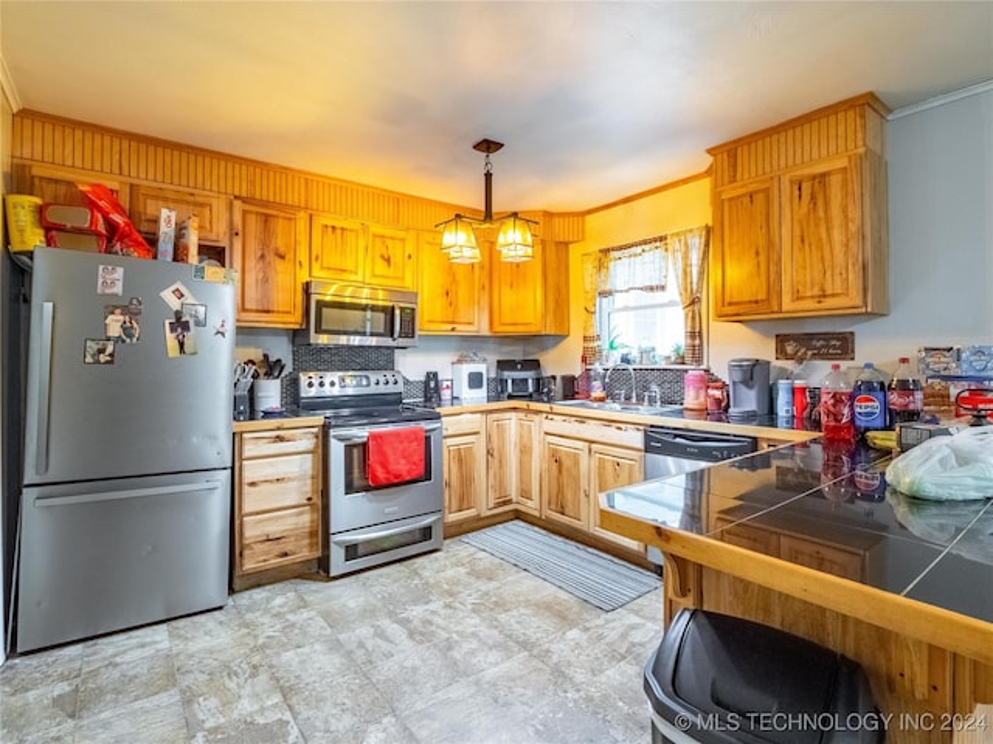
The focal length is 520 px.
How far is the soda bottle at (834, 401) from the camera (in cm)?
216.2
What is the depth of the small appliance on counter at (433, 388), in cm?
391.8
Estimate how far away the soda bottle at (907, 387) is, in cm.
210.5
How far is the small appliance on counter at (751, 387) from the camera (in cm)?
291.4
